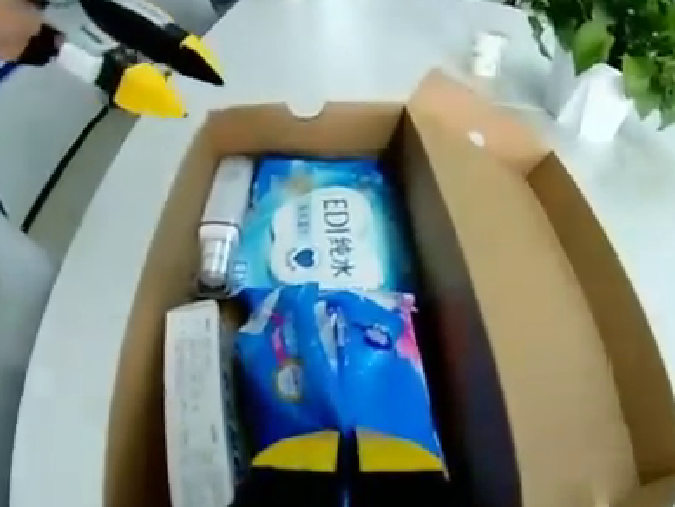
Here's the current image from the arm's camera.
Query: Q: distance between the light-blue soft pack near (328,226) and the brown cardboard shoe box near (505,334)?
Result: 13.9 cm.
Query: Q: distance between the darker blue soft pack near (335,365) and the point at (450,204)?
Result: 11.2 cm.
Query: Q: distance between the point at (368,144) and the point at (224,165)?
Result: 11.6 cm.
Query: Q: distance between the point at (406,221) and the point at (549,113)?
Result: 41.4 cm.
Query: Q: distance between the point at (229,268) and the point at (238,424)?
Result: 10.6 cm.
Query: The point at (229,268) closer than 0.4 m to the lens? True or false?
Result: True.
